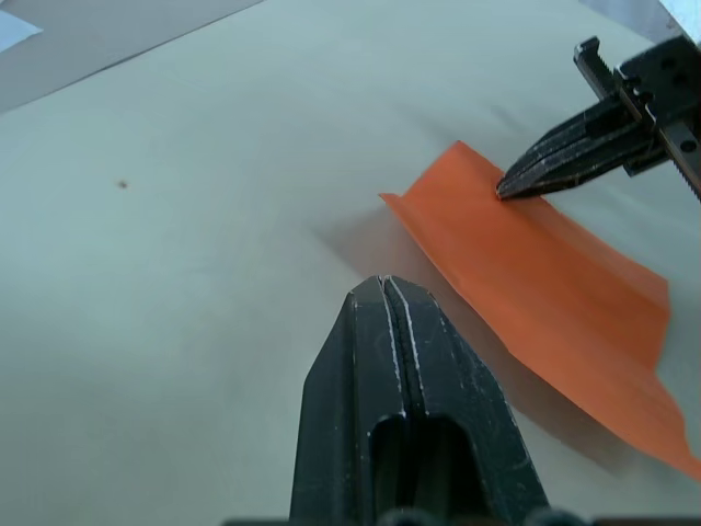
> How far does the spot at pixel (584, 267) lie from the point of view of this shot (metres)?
0.207m
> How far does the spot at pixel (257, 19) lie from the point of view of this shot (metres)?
0.269m
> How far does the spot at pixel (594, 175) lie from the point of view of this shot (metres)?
0.212m
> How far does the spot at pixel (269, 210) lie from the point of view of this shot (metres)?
0.175m
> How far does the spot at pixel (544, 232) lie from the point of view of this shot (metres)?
0.214m
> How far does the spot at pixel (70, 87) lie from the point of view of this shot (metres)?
0.190m
